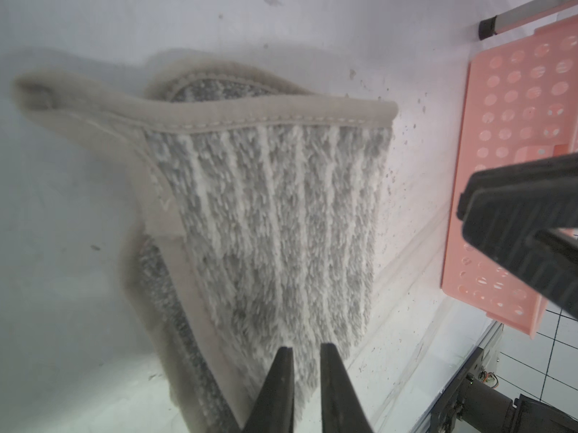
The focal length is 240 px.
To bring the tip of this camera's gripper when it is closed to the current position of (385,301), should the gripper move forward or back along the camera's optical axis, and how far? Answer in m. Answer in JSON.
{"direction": "forward", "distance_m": 0.116}

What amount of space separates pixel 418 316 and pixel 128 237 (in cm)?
28.6

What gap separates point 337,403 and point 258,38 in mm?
120

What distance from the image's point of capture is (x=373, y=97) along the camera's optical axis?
14.7 cm

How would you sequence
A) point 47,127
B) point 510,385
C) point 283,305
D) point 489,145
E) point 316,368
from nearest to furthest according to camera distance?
point 47,127, point 283,305, point 316,368, point 489,145, point 510,385

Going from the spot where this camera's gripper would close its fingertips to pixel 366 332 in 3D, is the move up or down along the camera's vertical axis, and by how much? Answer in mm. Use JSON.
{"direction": "down", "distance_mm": 38}

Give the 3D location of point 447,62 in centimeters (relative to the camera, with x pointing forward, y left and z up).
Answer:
(20.3, -13.4, 12.2)

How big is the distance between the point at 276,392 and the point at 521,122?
0.279 meters

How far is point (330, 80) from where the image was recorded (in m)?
0.123

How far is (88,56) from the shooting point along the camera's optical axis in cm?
6.9

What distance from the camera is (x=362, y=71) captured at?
137mm

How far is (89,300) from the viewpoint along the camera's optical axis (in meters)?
0.081

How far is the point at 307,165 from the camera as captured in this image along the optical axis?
0.107 metres

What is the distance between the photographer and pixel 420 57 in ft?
0.570

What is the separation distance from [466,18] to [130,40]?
27.0 cm

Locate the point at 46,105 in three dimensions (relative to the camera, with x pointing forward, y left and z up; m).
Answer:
(0.065, 0.065, 0.028)

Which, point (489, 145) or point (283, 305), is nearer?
point (283, 305)

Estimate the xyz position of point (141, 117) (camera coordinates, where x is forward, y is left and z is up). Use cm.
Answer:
(7.0, 4.2, 2.7)

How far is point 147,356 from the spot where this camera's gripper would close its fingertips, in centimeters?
5.7

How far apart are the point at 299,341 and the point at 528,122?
0.256m

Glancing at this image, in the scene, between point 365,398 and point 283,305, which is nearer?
point 283,305

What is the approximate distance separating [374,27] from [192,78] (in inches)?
4.49

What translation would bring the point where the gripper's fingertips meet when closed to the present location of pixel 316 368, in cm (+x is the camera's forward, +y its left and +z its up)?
(4.7, -1.5, -3.3)

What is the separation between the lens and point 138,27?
2.92 inches

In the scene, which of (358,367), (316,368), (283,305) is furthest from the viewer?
(358,367)

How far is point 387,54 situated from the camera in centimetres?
14.9

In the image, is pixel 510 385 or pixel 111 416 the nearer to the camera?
pixel 111 416
